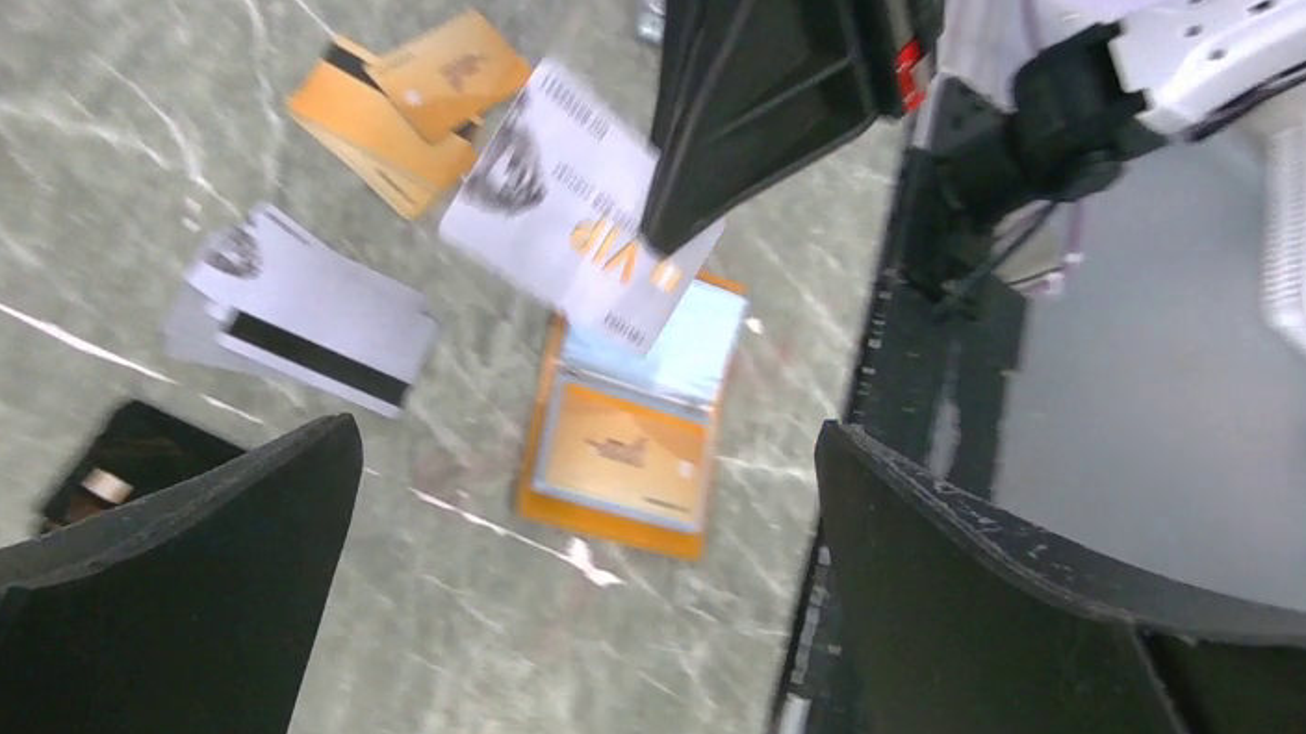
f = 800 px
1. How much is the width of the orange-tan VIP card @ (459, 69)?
Approximately 5.6 centimetres
